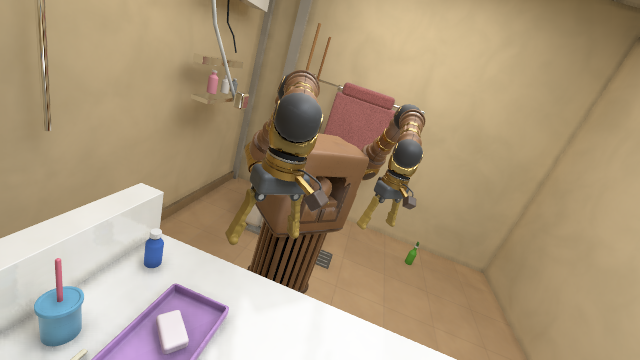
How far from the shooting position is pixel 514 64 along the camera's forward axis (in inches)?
98.65

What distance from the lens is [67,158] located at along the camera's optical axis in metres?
1.426

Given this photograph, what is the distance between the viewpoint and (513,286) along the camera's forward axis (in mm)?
2612

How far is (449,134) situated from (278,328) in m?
2.626

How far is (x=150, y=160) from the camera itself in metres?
2.000

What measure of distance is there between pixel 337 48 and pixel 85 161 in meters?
2.247

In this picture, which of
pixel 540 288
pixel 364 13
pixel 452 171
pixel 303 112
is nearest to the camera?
pixel 303 112

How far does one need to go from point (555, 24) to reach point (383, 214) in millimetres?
2258

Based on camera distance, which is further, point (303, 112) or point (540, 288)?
point (540, 288)

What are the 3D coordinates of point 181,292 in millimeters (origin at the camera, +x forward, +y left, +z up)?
(722, 352, -286)

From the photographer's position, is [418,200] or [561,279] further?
[418,200]

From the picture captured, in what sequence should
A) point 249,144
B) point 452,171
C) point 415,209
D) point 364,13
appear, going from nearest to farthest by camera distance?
point 249,144
point 364,13
point 452,171
point 415,209

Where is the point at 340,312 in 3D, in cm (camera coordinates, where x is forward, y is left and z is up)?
(84.0, -6.1, -39.2)

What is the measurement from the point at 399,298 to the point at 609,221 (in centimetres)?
154.8

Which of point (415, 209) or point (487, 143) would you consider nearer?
point (487, 143)

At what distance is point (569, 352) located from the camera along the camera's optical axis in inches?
73.44

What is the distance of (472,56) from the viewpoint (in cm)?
255.6

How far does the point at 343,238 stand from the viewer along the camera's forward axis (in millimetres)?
2940

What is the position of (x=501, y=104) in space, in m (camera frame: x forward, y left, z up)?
(2.622, -1.678, 0.698)

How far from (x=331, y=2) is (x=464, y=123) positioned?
1.711 meters

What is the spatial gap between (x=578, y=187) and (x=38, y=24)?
11.229 feet

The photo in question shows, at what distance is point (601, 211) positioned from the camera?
6.626 feet

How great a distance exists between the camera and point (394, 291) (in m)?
2.422
